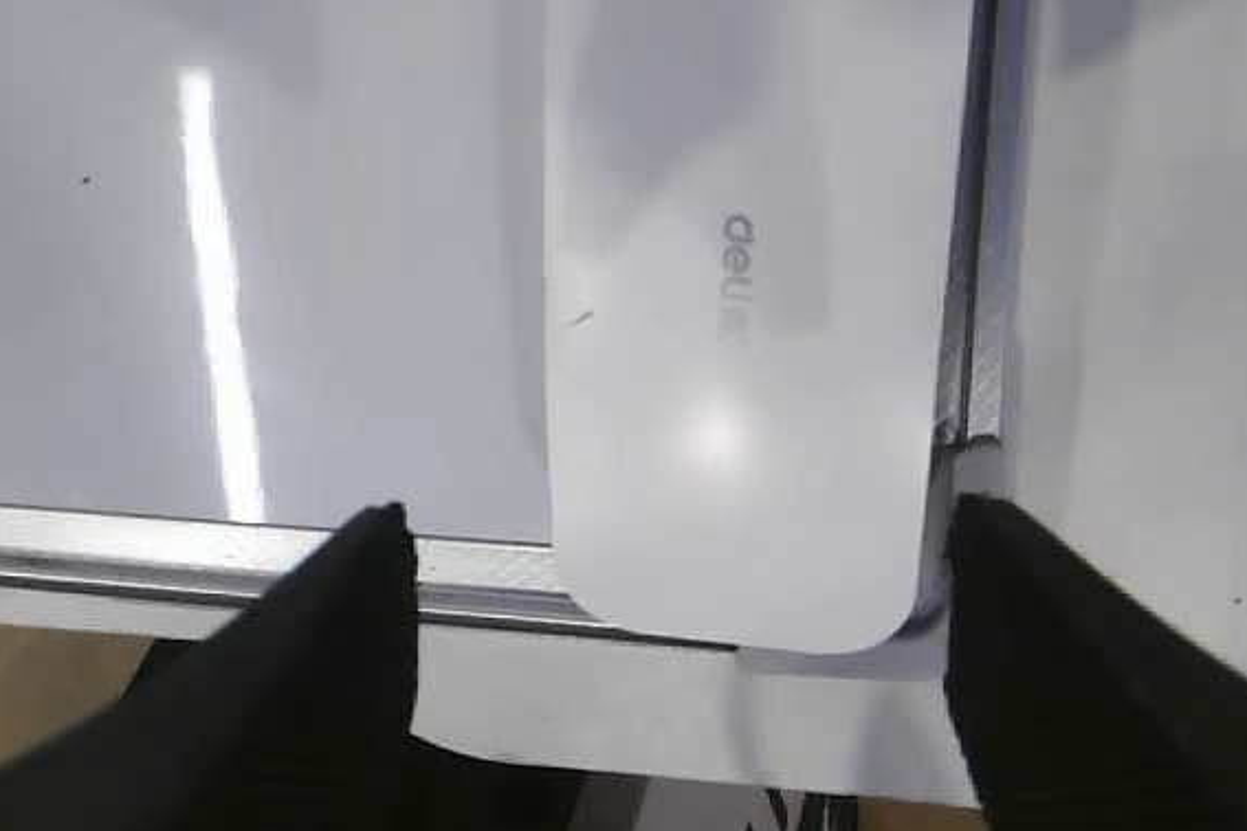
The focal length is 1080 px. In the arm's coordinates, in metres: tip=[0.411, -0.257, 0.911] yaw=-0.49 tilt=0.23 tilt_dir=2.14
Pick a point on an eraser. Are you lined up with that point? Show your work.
Eraser: at (751, 253)
Going straight down, the gripper lands at: (734, 405)
Gap right in the picture ≈ 0.003 m
Gap up in the picture ≈ 0.024 m
Picture right, in the arm's axes = (cos(yaw), sin(yaw)) = (cos(-0.49), sin(-0.49)) = (0.882, -0.471)
Picture up, in the arm's axes = (-sin(yaw), cos(yaw)) = (0.471, 0.882)
Move = gap right × picture right + gap up × picture up = 0.003 × (0.882, -0.471) + 0.024 × (0.471, 0.882) = (0.014, 0.020) m
New position = tip + move = (0.411, -0.257) + (0.014, 0.020) = (0.425, -0.237) m
Distance to move = √(0.014² + 0.020²) = 0.024 m
Lined up (within 0.02 m)? 0.024 ≥ 0.02, so no
